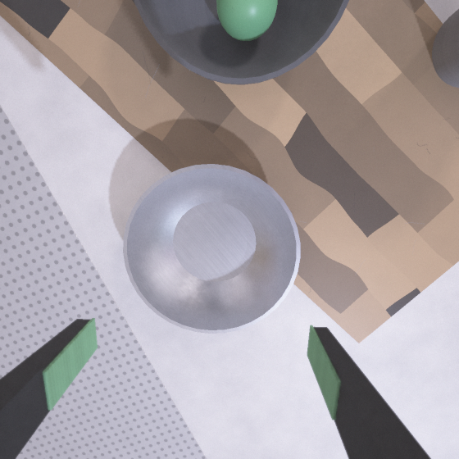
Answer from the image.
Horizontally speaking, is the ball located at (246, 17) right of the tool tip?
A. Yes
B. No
A.
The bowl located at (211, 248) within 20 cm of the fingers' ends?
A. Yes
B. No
A.
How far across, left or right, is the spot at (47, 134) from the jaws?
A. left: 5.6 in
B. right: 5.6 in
A.
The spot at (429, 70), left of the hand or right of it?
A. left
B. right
B.
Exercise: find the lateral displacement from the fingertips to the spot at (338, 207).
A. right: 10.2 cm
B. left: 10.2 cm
A.
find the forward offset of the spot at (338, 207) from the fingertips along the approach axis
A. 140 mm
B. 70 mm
A.
